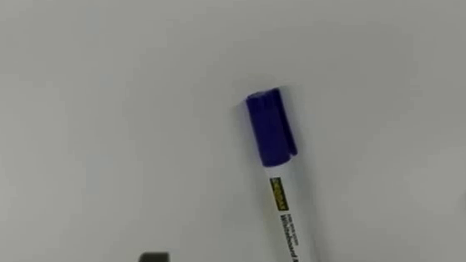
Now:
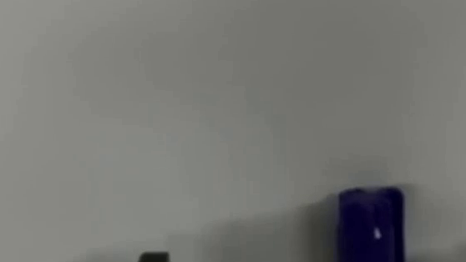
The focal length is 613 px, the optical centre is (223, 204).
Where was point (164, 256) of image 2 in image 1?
on the gripper
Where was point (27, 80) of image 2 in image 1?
[79, 65]
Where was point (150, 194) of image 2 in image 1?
[150, 114]
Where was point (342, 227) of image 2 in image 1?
[251, 112]
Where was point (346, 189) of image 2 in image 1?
[250, 95]
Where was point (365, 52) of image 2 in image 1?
[244, 20]
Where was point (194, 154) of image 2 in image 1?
[168, 89]
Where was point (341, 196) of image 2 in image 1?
[248, 97]
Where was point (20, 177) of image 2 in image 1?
[82, 116]
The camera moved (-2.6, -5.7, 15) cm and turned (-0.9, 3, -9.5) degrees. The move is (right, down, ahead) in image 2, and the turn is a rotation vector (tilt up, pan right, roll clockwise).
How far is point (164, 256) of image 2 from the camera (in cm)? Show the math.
Match in image 1: it moves with the camera, so can't triangulate
Estimated depth ≈ 15.2 cm
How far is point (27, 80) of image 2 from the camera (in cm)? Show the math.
Match in image 1: (79, 65)
Lens distortion: small
With the camera's turn undone = (79, 65) rotated by (0.9, -3, 9.5) degrees = (70, 28)
Shift in y = 28 - 80 = -52 px
Pixels from centre = 28 - 204 = -176 px
Depth = (focal length × move down - pixels from centre × move ahead) / shift = (613 × (-5.7) - (-176) × 15) / (-52) = (-3494.1 - (-2640)) / (-52) = -854.1 / (-52) = 16.4 cm
